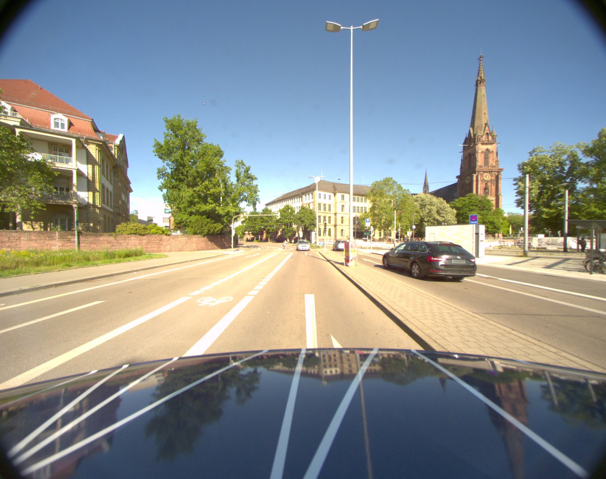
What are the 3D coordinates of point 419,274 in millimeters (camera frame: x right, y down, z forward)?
(4329, 1214, 8009)

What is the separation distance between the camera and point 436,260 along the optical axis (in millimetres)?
7277

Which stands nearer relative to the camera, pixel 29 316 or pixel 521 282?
pixel 29 316

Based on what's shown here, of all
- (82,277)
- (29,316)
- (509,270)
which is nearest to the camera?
(29,316)

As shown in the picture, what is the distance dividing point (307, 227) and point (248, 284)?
201ft

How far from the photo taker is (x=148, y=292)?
7415 mm

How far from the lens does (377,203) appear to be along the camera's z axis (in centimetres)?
6793

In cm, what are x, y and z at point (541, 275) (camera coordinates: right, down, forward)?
(1089, 155, 978)

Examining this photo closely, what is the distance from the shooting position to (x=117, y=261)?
14773 millimetres

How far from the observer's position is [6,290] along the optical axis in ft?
24.4

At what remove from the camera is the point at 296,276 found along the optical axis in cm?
997

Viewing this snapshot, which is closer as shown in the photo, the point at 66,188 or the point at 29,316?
the point at 29,316

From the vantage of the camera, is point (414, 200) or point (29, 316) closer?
point (29, 316)

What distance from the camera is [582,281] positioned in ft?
28.1

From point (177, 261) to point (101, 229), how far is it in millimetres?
23718

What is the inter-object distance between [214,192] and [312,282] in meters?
28.5

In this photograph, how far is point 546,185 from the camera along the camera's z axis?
131ft

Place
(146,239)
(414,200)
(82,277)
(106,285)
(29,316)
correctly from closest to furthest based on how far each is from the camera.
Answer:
(29,316) → (106,285) → (82,277) → (146,239) → (414,200)

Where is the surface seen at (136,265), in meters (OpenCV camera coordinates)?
(-11.23, 1.55, 14.29)

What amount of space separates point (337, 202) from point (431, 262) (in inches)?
2934

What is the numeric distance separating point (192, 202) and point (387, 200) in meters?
52.0

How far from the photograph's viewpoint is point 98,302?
6258 mm

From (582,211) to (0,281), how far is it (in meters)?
64.0
